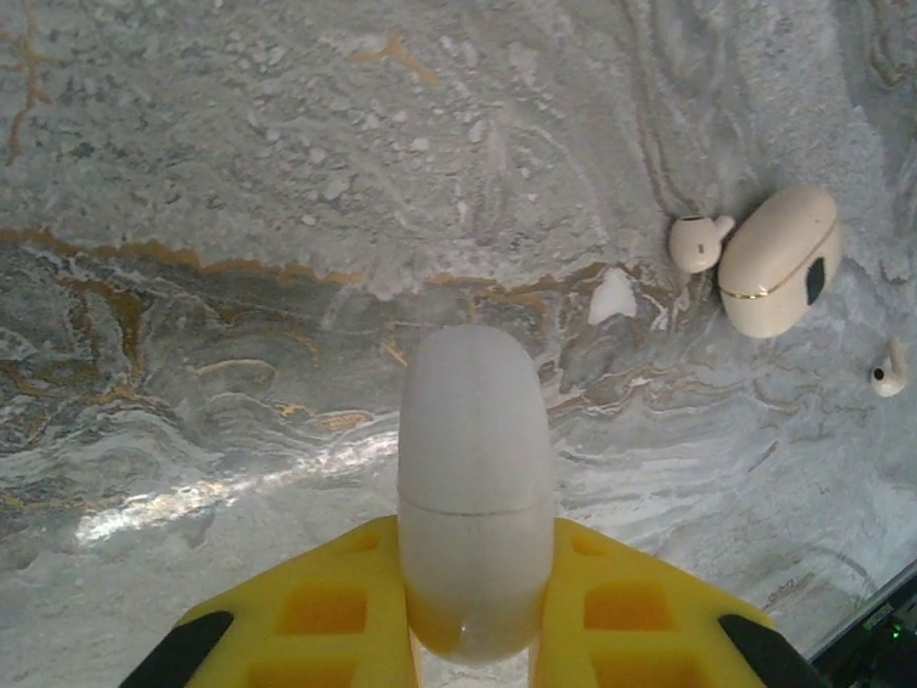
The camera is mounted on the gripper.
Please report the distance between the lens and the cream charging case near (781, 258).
The camera is separated from the cream charging case near (781, 258) by 186 millimeters.

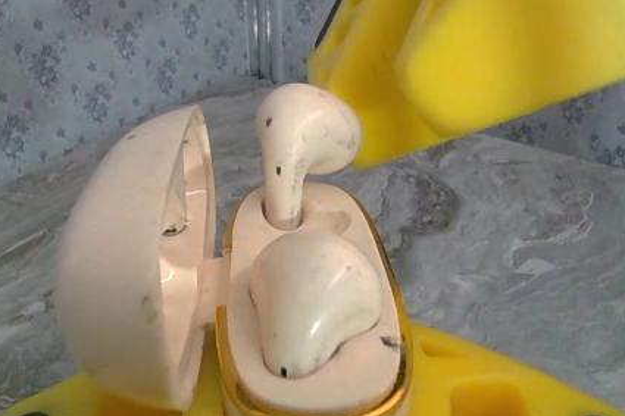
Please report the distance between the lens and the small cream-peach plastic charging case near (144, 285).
The camera is separated from the small cream-peach plastic charging case near (144, 285) by 59 millimeters.

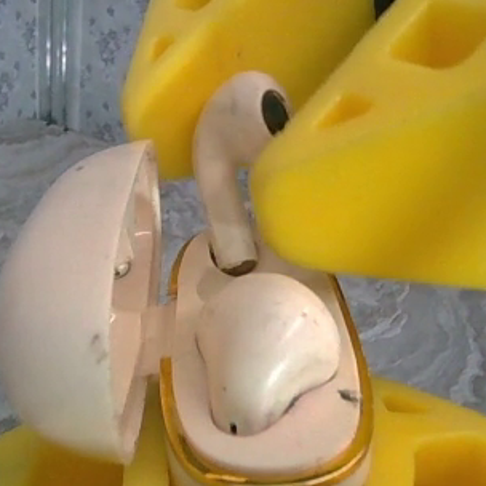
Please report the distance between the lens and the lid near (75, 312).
The camera is separated from the lid near (75, 312) by 53 millimeters.

